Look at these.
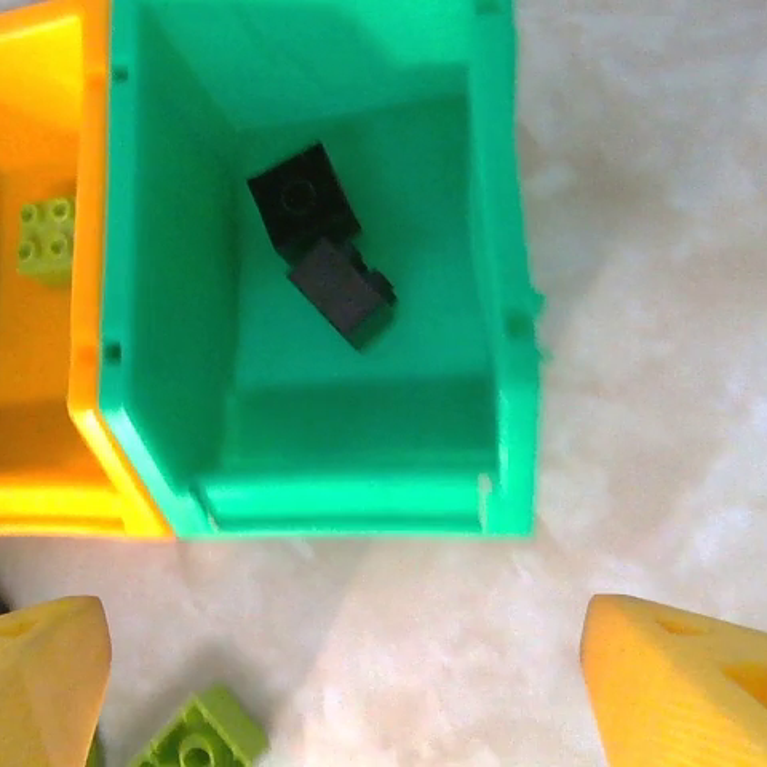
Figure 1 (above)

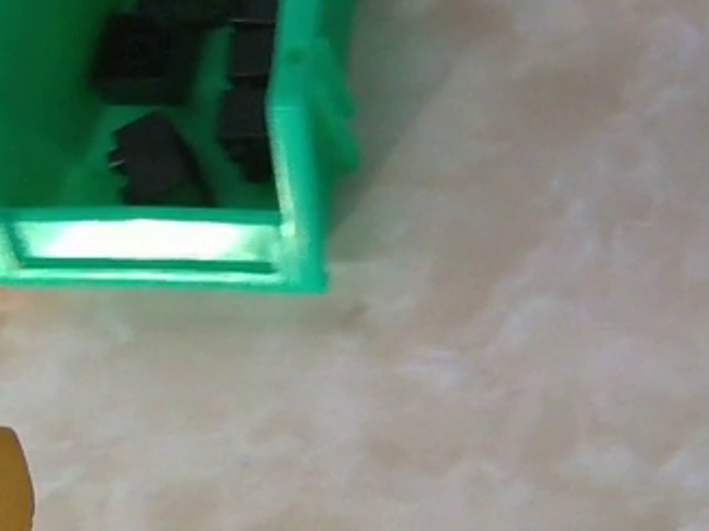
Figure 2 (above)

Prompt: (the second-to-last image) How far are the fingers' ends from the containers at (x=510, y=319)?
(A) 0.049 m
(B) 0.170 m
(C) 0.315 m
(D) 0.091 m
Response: D

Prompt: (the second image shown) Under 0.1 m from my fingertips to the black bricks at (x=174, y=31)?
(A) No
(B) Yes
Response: A

